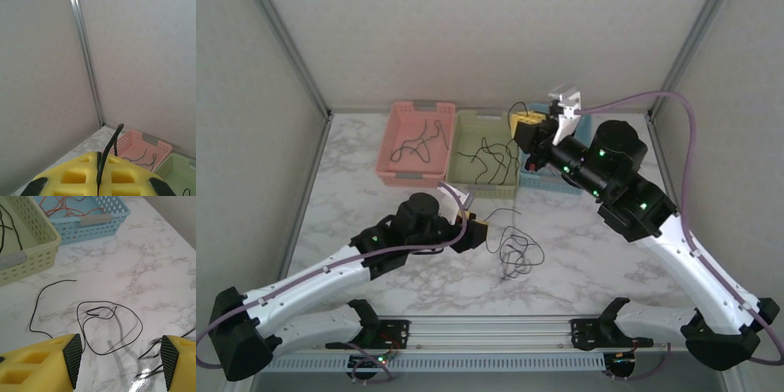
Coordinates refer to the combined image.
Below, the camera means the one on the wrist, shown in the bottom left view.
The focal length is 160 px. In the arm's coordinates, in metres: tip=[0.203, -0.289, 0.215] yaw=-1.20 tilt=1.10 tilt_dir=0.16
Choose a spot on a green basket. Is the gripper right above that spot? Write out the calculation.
Green basket: at (39, 251)
Going straight down, the gripper lands at: (73, 371)
Gap right in the picture ≈ -0.089 m
Gap up in the picture ≈ 0.155 m
Picture right, in the arm's axes = (cos(yaw), sin(yaw)) = (cos(-1.20), sin(-1.20)) = (0.362, -0.932)
Picture up, in the arm's axes = (-sin(yaw), cos(yaw)) = (0.932, 0.362)
Move = gap right * picture right + gap up * picture up = -0.089 * (0.362, -0.932) + 0.155 * (0.932, 0.362) = (0.112, 0.139) m
Target = tip + move = (0.203, -0.289) + (0.112, 0.139) = (0.315, -0.150) m
Length of the move = sqrt(0.112^2 + 0.139^2) = 0.179 m
Lined up (within 0.02 m)? 0.179 >= 0.02, so no
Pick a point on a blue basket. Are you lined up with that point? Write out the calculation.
Blue basket: at (97, 220)
Going straight down, the gripper lands at: (73, 371)
Gap right in the picture ≈ -0.010 m (as if seen from straight overhead; perspective puts the point's pixel right of the landing spot)
Gap up in the picture ≈ 0.278 m
Picture right, in the arm's axes = (cos(yaw), sin(yaw)) = (cos(-1.20), sin(-1.20)) = (0.362, -0.932)
Picture up, in the arm's axes = (-sin(yaw), cos(yaw)) = (0.932, 0.362)
Move = gap right * picture right + gap up * picture up = -0.010 * (0.362, -0.932) + 0.278 * (0.932, 0.362) = (0.255, 0.110) m
Target = tip + move = (0.203, -0.289) + (0.255, 0.110) = (0.458, -0.179) m
Length of the move = sqrt(0.255^2 + 0.110^2) = 0.278 m
Lined up (within 0.02 m)? 0.278 >= 0.02, so no
